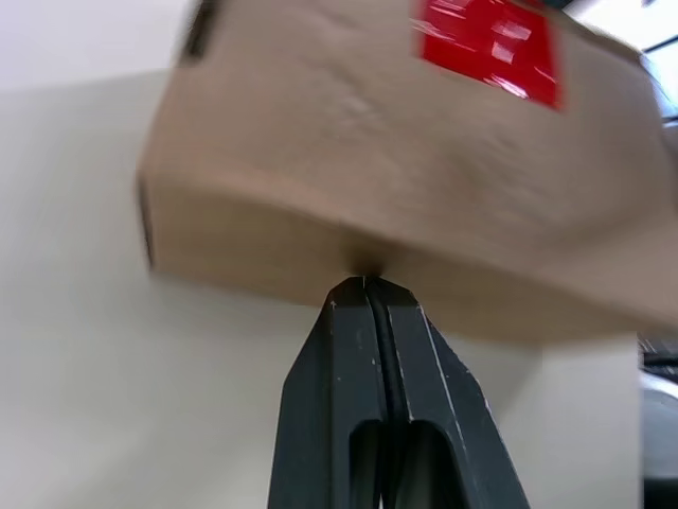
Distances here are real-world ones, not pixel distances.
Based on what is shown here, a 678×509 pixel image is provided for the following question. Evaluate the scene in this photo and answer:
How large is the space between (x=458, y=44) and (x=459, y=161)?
0.03m

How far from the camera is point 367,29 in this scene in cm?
9.1

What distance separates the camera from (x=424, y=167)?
0.09 m

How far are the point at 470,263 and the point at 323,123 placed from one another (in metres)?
0.04

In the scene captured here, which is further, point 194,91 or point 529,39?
point 529,39

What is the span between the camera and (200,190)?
71mm

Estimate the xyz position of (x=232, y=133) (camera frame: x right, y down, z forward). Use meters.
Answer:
(-0.018, -0.022, 0.074)

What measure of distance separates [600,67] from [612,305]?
0.227 ft

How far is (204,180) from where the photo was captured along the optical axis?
0.230 ft

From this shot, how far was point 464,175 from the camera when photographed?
3.51 inches

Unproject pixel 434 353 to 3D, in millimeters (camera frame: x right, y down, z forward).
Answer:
(15, 15, 66)

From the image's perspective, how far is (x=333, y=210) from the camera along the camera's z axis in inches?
2.98

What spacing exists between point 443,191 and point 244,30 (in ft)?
0.17

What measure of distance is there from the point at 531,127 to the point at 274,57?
6.3cm

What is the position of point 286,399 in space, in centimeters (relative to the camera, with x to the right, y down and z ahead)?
(-0.7, 2.1, 6.2)

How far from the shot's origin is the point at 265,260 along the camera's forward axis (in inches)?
3.61

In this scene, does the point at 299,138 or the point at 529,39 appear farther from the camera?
the point at 529,39

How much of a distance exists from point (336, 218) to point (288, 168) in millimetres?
13

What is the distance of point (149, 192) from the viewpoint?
7.2 centimetres

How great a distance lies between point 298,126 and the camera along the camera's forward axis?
0.260 ft
